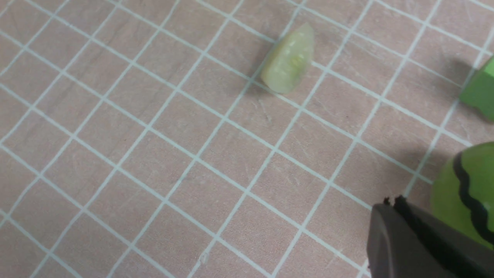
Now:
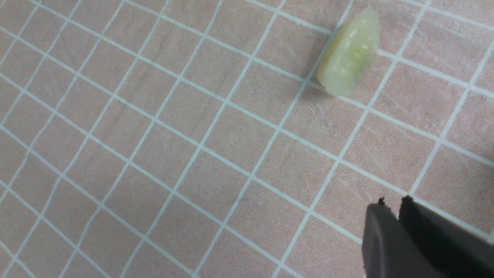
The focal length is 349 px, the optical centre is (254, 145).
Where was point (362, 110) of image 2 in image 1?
[296, 109]
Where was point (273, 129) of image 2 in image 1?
[219, 118]
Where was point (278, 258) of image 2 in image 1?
[214, 232]
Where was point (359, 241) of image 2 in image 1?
[286, 219]
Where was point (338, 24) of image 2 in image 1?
[280, 36]
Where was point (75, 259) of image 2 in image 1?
[4, 227]
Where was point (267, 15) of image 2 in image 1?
[220, 19]
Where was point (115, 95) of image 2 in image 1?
[64, 72]
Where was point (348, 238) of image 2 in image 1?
[277, 215]
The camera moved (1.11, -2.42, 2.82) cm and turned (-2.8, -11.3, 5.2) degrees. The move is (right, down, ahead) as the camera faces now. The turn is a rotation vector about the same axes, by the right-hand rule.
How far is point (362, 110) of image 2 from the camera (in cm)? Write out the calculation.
In image 1: (296, 109)
Lens distortion: small
Without the rotation = (296, 109) rotated by (2.8, 11.3, -5.2) degrees = (364, 83)
Disparity in y = 83 - 110 = -27 px
Pixels from centre = 83 - 145 = -62 px
Depth = (focal length * move down - pixels from centre * move ahead) / disparity = (349 * (-2.42) - (-62) * 2.82) / (-27) = (-844.58 - (-174.84)) / (-27) = -669.74 / (-27) = 24.8 cm
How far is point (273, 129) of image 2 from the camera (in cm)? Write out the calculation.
In image 1: (219, 118)
Lens distortion: small
Without the rotation = (219, 118) rotated by (2.8, 11.3, -5.2) degrees = (285, 101)
Disparity in y = 101 - 129 = -28 px
Pixels from centre = 101 - 145 = -44 px
Depth = (focal length * move down - pixels from centre * move ahead) / disparity = (349 * (-2.42) - (-44) * 2.82) / (-28) = (-844.58 - (-124.08)) / (-28) = -720.5 / (-28) = 25.7 cm
